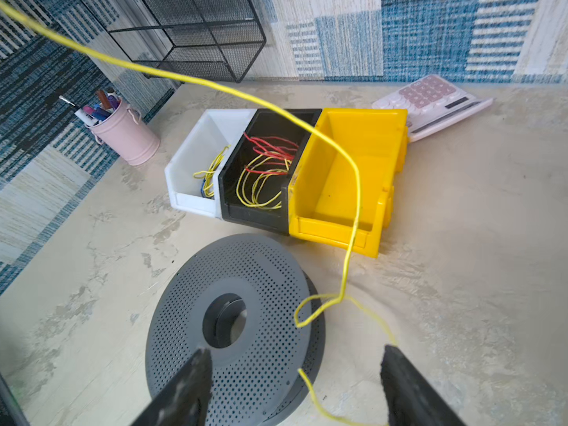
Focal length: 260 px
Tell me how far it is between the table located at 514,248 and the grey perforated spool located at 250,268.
roughly 30.0 centimeters

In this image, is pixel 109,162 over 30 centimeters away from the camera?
yes

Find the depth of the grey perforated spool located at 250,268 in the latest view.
roughly 31.4 centimeters

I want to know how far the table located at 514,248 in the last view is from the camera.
roughly 28.3 centimeters

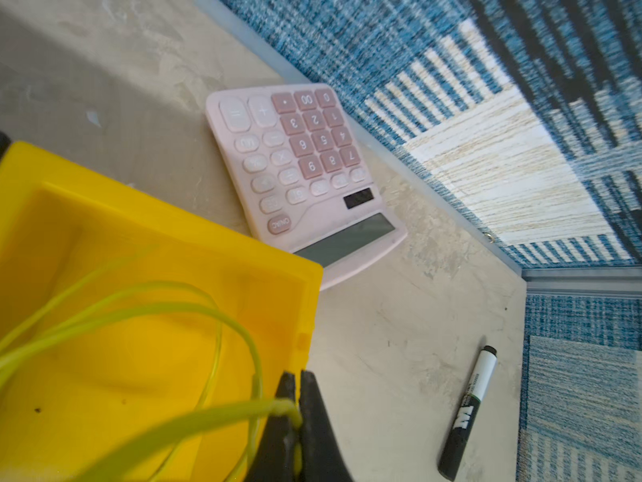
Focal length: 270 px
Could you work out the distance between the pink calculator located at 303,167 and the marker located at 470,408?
roughly 30.2 centimeters

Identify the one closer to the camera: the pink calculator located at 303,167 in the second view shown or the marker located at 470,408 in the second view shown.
the pink calculator

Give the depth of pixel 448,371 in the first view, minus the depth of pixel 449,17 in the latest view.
4.8 centimeters

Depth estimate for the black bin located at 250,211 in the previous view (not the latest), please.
roughly 39.1 centimeters

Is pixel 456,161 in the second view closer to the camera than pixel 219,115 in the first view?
yes

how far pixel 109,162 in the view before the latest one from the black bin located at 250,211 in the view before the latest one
roughly 59.1 centimeters

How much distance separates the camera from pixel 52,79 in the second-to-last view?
roughly 63.3 centimeters

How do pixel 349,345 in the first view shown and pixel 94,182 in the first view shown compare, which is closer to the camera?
pixel 349,345 in the first view shown

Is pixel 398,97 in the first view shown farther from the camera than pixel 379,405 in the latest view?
yes

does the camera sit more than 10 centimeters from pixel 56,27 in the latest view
yes

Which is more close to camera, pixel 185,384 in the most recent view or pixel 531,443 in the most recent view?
pixel 185,384 in the most recent view

